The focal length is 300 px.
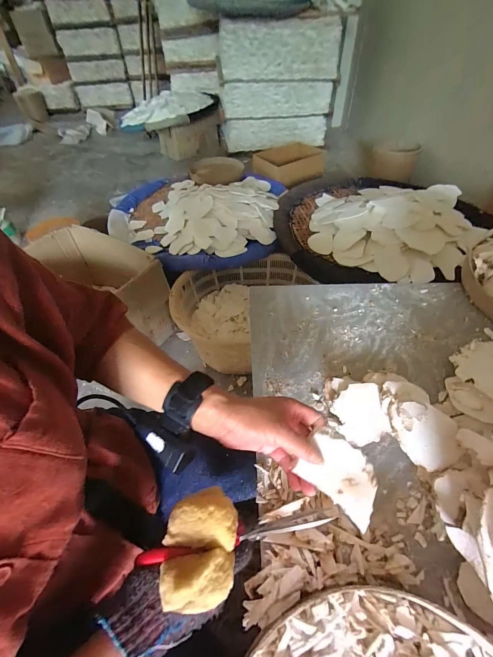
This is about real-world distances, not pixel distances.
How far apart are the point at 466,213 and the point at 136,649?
1721 millimetres

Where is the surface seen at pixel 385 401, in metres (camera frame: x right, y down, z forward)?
(0.196, 0.104, 0.416)

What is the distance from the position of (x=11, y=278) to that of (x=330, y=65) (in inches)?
112.21

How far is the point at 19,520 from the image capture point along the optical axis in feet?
0.631

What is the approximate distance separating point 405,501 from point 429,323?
322 mm

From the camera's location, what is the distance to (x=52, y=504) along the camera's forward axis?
0.696 feet

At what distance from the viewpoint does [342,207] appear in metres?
1.217

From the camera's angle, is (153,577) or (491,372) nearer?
(153,577)

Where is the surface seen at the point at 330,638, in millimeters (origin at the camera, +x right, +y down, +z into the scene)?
(76, 281, 267)

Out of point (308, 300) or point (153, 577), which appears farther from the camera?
point (308, 300)

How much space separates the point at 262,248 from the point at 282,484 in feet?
3.122

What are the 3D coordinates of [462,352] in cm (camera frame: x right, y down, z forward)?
(35.1, 3.9, 47.9)

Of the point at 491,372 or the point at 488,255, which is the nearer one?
the point at 491,372

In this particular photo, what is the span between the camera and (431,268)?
102.3 cm

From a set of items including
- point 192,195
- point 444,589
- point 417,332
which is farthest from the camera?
point 192,195

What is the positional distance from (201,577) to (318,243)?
1111 mm

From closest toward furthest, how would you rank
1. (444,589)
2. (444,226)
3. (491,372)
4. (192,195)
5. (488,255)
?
(444,589)
(491,372)
(488,255)
(444,226)
(192,195)

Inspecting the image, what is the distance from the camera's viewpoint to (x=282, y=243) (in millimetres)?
1181

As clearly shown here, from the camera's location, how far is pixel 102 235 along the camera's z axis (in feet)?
3.933

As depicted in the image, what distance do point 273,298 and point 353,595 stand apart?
0.441 m

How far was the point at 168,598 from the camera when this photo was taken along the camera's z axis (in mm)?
224

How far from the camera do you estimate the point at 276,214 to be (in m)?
1.272

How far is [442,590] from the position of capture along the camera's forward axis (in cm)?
31.0
